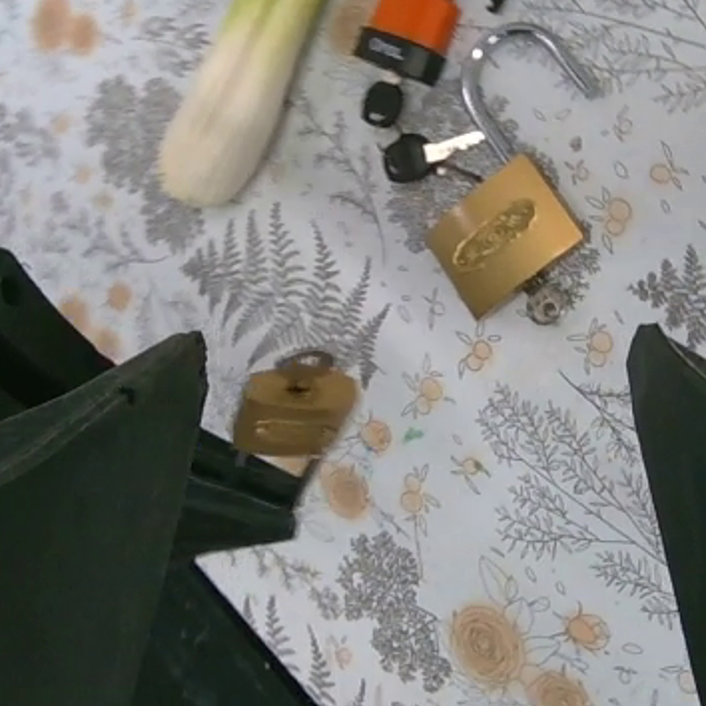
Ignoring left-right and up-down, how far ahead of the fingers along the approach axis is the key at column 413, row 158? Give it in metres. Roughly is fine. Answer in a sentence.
The fingertips would come level with the key at column 413, row 158 after a forward move of 0.21 metres.
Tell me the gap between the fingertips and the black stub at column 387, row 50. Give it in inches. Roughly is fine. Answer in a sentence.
From the end effector fingertips to the black stub at column 387, row 50 it is 10 inches.
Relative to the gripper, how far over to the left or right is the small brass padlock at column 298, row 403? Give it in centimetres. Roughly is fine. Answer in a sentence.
The left-right offset of the small brass padlock at column 298, row 403 with respect to the end effector is 3 centimetres left.
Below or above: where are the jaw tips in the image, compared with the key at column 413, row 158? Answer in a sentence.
In the image, the jaw tips are below the key at column 413, row 158.
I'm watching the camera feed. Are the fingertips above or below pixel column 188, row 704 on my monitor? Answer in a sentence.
The fingertips appear above pixel column 188, row 704 in the camera image.
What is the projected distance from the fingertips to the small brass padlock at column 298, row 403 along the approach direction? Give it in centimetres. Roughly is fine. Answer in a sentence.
Along where the gripper points, the separation between its tips and the small brass padlock at column 298, row 403 is 2 centimetres.
